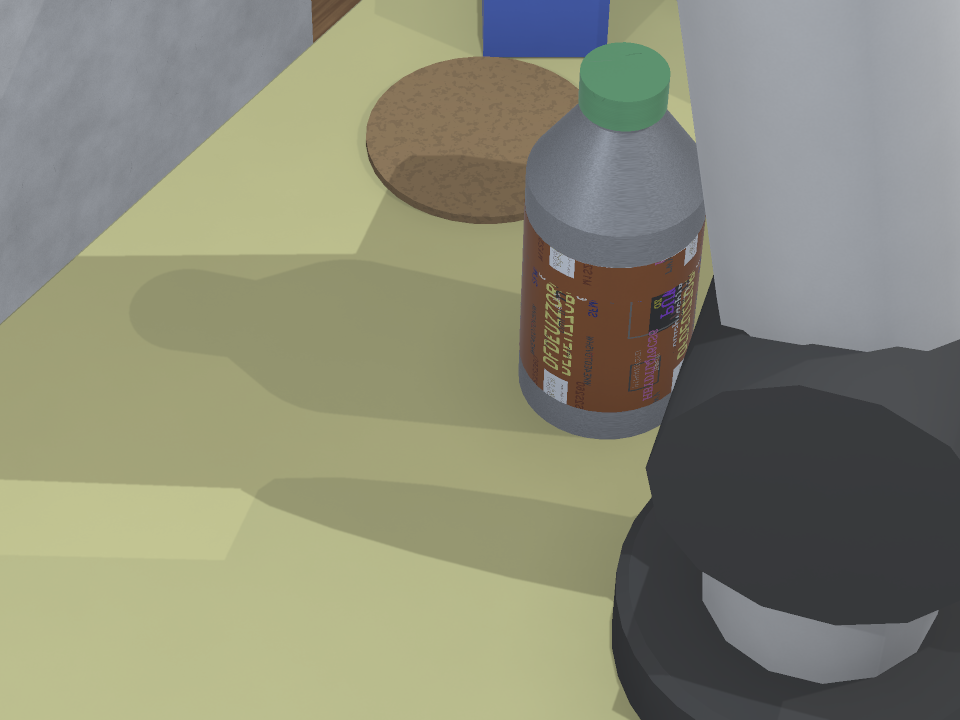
Input: Taking 50 centimetres as the threshold, is the point at (660, 97) beyond it from the camera?
Output: Yes.
Input: If I'm looking through this camera, how far away is the bottle at (610, 251)?
Output: About 87.2 centimetres.
Input: Estimate the camera's range to the coaster at (465, 135).
Output: About 104.7 centimetres.
Input: What's the camera's distance to the point at (650, 650)?
Output: About 83.6 centimetres.
Input: How far apart, point to point, are the bottle at (610, 251) and the point at (25, 194)?
Output: About 72.9 centimetres.
Input: camera to the point at (124, 681) distance pls
Output: About 86.7 centimetres.
Input: Which of the two, the point at (25, 194) or the point at (570, 652), is further from the camera?
Output: The point at (25, 194).
